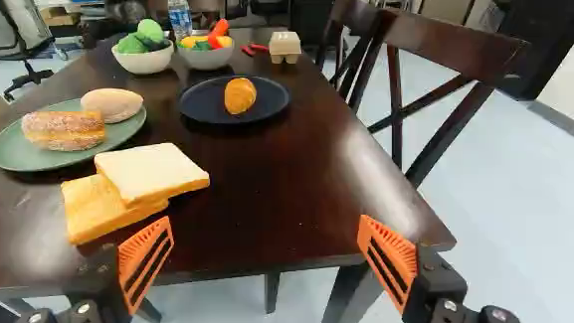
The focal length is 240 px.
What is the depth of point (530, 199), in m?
1.262
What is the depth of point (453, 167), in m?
1.480
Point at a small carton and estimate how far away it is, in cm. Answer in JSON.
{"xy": [285, 48], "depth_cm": 71.0}
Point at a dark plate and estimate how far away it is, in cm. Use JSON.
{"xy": [197, 114], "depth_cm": 49.1}
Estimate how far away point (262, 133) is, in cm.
44.9
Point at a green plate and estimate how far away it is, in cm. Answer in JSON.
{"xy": [28, 163], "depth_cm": 37.1}
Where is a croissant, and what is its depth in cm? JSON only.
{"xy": [240, 96], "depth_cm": 49.2}
